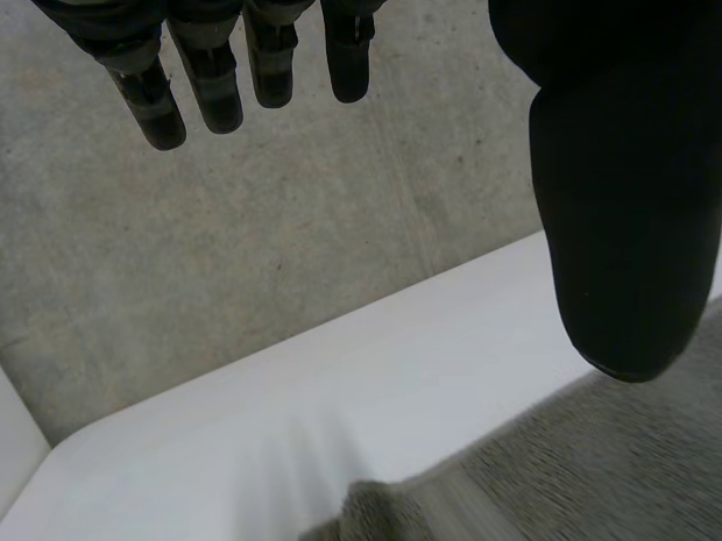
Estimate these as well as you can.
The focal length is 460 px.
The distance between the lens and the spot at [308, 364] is 56.4 centimeters.
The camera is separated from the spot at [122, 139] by 56.2 centimeters.
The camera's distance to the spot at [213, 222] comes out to 60.7 centimeters.
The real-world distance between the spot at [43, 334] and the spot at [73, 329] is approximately 3.5 centimeters.
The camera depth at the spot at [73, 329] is 58.4 centimeters.
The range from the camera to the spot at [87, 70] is 54.0 centimeters.
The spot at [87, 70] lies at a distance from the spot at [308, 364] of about 43.7 centimeters.
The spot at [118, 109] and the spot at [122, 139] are 3.4 centimeters apart.
